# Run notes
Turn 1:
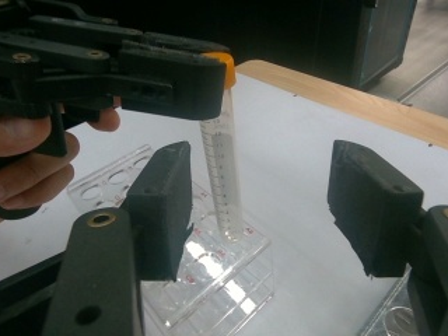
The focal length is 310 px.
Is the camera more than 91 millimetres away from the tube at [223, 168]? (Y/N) Y
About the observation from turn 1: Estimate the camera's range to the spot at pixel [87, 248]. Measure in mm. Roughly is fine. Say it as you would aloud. Sixty-three millimetres
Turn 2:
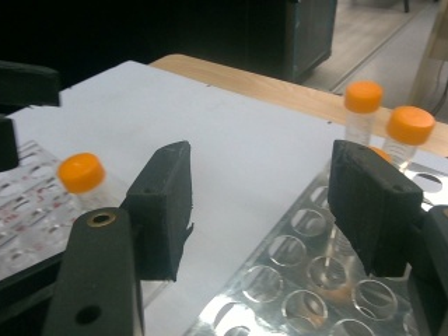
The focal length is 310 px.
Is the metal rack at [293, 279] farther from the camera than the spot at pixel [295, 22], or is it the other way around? The spot at pixel [295, 22]
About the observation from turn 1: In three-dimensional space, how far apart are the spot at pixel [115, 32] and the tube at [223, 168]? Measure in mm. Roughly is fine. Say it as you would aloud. Eighty millimetres
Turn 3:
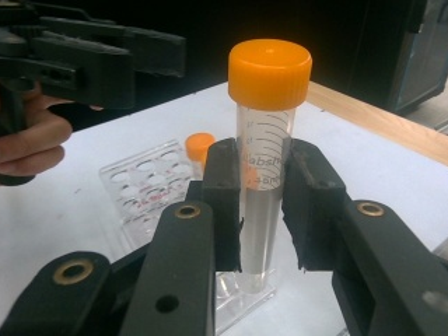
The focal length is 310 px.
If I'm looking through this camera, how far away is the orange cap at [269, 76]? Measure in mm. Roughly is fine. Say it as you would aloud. Sixty-five millimetres
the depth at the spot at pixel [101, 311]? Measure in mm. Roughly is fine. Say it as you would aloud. Fifty-five millimetres
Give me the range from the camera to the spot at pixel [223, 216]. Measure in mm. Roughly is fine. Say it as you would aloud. Seventy-six millimetres
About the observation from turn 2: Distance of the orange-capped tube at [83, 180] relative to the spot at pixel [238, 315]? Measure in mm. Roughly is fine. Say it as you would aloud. One hundred millimetres
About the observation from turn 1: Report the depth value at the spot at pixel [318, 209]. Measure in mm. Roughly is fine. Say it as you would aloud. Two hundred ninety-four millimetres
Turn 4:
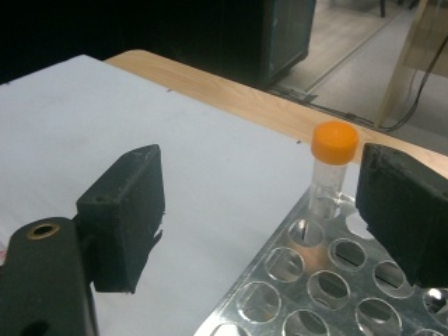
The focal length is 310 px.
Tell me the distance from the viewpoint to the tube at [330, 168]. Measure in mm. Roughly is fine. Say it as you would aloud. One hundred forty-four millimetres
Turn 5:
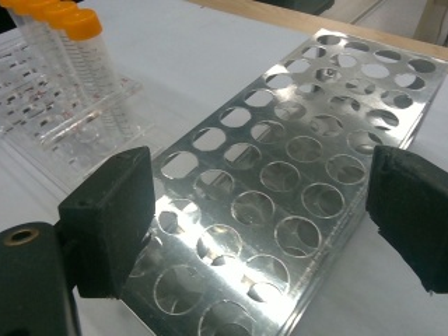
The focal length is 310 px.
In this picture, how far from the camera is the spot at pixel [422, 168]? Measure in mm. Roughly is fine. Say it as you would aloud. Seventy-eight millimetres
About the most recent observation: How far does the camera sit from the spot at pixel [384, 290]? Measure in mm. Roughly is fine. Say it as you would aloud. One hundred seventy-nine millimetres
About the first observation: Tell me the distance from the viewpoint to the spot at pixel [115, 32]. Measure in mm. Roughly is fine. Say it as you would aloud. One hundred forty-one millimetres
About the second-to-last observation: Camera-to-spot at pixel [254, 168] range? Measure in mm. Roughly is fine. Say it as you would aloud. Three hundred ten millimetres
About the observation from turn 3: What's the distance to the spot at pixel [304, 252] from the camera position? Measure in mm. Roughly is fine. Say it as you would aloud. Eighty-one millimetres
